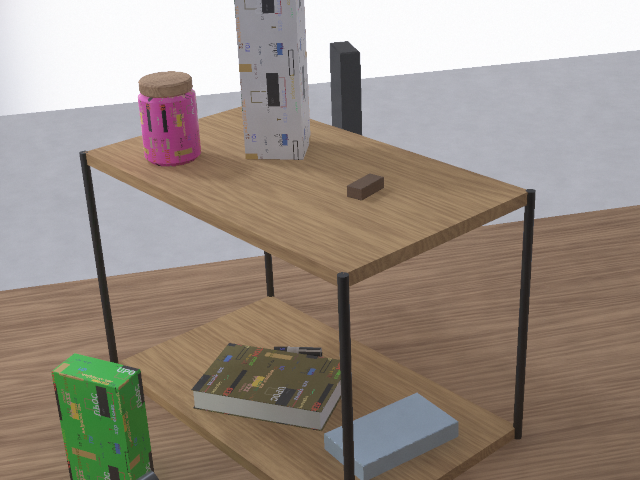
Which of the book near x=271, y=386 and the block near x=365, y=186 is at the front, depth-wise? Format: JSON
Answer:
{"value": "block"}
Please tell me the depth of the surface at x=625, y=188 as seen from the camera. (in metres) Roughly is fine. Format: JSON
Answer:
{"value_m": 4.1}
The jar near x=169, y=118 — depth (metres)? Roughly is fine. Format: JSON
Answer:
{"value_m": 1.2}
